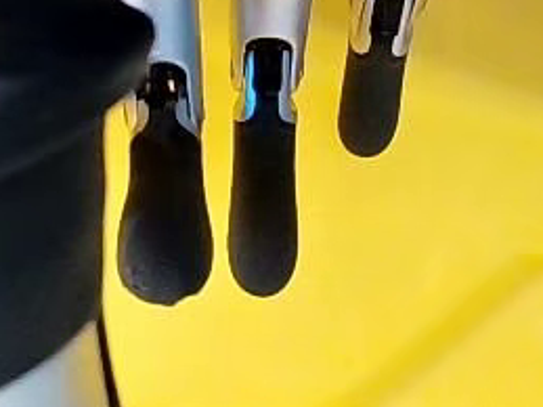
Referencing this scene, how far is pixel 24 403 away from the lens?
2.53 inches

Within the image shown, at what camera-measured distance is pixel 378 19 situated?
0.13 m

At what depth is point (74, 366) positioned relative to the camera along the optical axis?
0.07 m

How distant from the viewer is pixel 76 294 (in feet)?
0.21

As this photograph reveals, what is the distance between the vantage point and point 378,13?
127 mm

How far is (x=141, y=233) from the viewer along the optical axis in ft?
0.41

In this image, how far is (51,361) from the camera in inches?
2.55

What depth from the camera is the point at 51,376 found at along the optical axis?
0.07 metres

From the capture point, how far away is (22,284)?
0.06 meters

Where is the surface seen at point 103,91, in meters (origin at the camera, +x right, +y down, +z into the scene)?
(-0.015, -0.010, 0.055)
